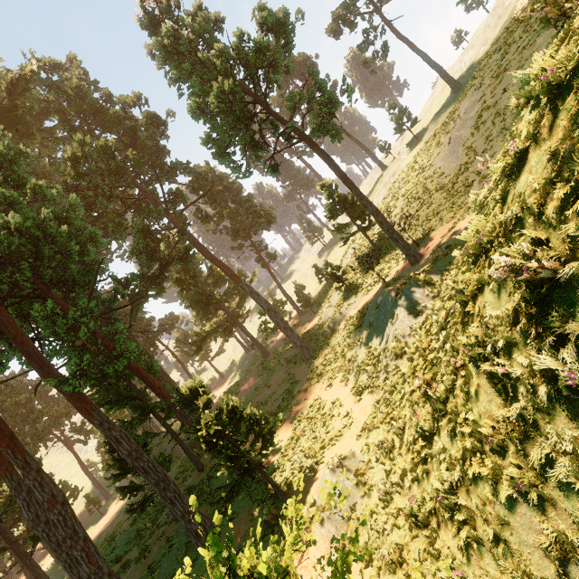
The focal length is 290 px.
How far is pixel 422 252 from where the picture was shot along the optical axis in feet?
61.9

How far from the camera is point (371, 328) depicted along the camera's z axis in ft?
53.2

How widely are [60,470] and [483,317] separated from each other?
9313cm

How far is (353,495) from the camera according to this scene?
30.0 ft

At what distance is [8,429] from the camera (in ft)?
40.5

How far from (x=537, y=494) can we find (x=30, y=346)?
17.3 meters

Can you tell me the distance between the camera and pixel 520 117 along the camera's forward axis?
216 inches

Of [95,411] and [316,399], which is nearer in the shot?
[95,411]

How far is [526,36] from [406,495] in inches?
1129

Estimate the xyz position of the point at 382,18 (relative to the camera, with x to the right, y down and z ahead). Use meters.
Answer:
(11.73, -34.28, 36.62)

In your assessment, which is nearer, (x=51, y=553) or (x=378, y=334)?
(x=378, y=334)

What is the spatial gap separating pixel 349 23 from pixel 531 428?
171 feet

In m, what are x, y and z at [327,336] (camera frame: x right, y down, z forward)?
(3.16, 4.00, 24.39)

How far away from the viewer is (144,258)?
66.9 ft

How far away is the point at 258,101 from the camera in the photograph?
17844 mm

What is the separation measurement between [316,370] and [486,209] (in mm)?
16284

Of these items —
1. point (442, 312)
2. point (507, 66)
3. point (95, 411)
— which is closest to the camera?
point (442, 312)

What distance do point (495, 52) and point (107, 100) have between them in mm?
33604

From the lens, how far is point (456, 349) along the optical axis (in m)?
6.70

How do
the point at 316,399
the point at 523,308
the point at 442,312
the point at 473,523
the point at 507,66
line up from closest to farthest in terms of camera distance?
the point at 523,308 < the point at 473,523 < the point at 442,312 < the point at 316,399 < the point at 507,66

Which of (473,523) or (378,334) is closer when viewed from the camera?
(473,523)

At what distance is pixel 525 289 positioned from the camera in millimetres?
4078

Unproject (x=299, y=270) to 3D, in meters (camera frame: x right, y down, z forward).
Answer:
(2.65, -4.95, 73.62)
